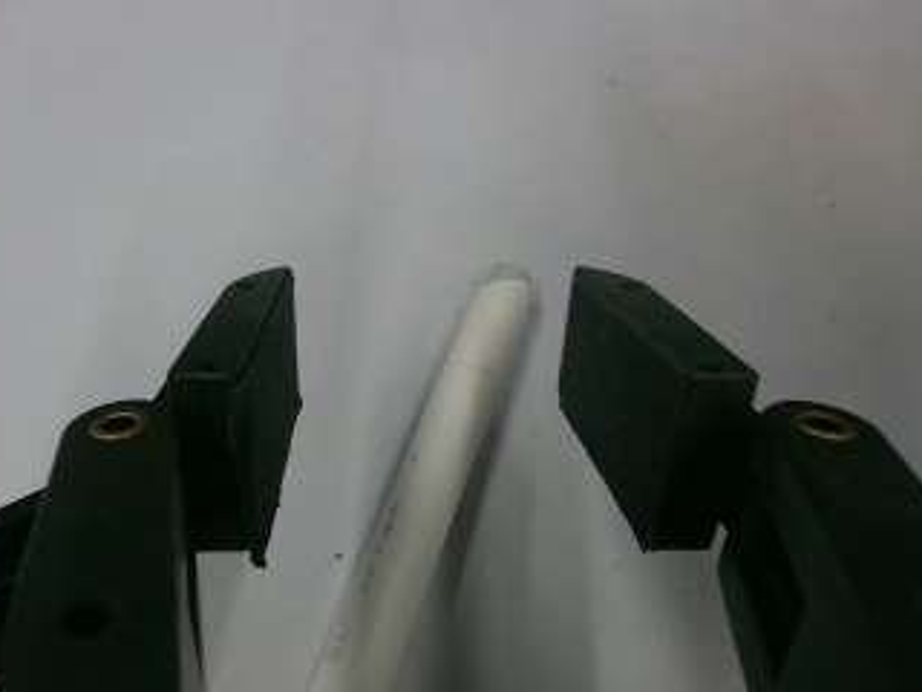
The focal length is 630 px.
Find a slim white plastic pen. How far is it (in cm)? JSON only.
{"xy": [396, 566], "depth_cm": 11.2}
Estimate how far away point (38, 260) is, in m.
0.163
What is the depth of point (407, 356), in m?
0.143
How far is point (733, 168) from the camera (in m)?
0.167
